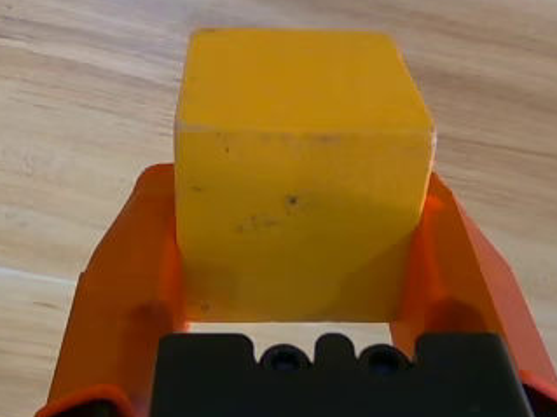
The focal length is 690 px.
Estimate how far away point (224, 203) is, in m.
0.113
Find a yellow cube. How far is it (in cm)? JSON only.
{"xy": [304, 131], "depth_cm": 10.6}
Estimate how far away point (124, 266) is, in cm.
11.0
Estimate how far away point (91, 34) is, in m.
0.223
